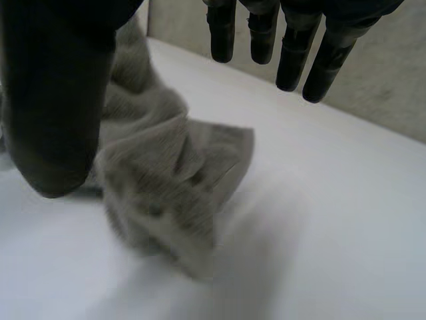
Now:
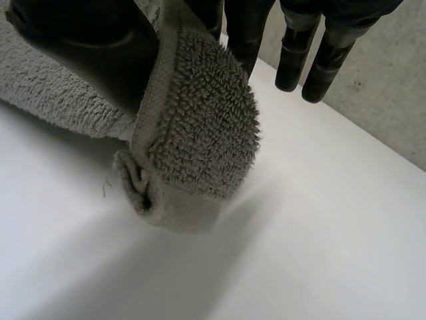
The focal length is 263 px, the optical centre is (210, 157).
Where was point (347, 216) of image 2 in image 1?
[419, 234]
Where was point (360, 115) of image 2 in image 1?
[394, 122]
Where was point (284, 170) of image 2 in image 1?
[342, 199]
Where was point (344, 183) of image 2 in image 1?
[403, 199]
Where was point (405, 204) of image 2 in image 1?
out of view
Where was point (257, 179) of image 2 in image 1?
[320, 215]
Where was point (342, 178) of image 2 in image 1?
[399, 194]
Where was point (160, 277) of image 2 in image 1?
out of view
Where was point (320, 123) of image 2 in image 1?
[358, 140]
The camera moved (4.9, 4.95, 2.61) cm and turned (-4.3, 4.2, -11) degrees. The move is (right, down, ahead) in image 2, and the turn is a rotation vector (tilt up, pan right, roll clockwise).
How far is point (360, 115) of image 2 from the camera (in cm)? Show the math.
In image 1: (394, 122)
Lens distortion: small
Without the rotation = (394, 122) rotated by (4.3, -4.2, 11) degrees = (373, 137)
Disparity in y = 137 - 115 = 22 px
Pixels from centre = 137 - 157 = -20 px
Depth = (focal length * move down - pixels from centre * move ahead) / disparity = (263 * 4.95 - (-20) * 2.61) / 22 = (1301.85 - (-52.2)) / 22 = 1354.05 / 22 = 61.5 cm
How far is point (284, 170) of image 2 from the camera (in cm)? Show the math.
In image 1: (342, 199)
Lens distortion: small
Without the rotation = (342, 199) rotated by (4.3, -4.2, 11) degrees = (309, 200)
Disparity in y = 200 - 170 = 30 px
Pixels from centre = 200 - 157 = 43 px
Depth = (focal length * move down - pixels from centre * move ahead) / disparity = (263 * 4.95 - 43 * 2.61) / 30 = (1301.85 - 112.23) / 30 = 1189.62 / 30 = 39.7 cm
